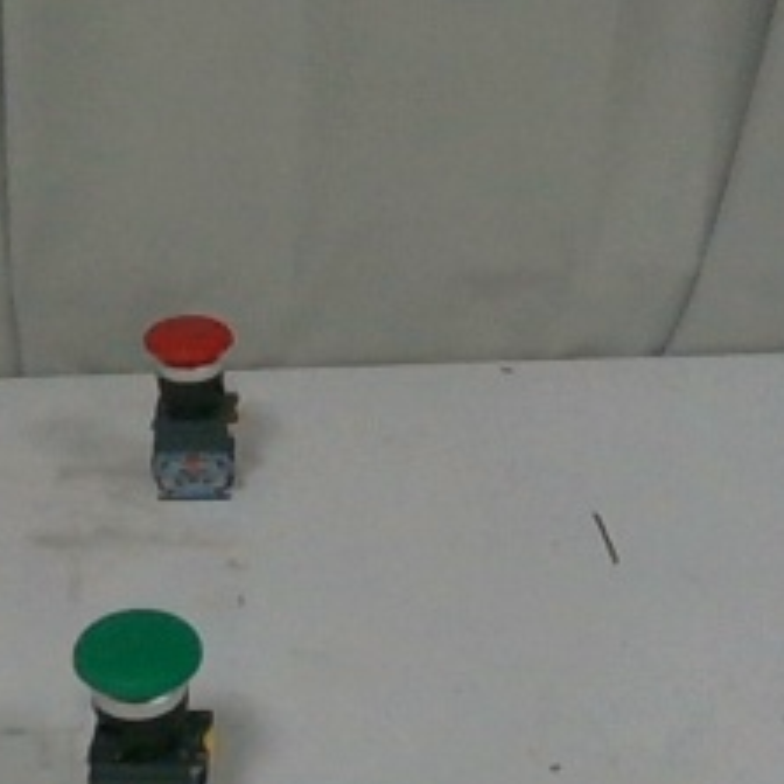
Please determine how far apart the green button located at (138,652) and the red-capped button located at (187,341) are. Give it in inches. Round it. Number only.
8

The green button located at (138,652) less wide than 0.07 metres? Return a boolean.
true

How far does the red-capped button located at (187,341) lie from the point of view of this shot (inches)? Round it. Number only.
23

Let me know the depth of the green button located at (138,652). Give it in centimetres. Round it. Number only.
40

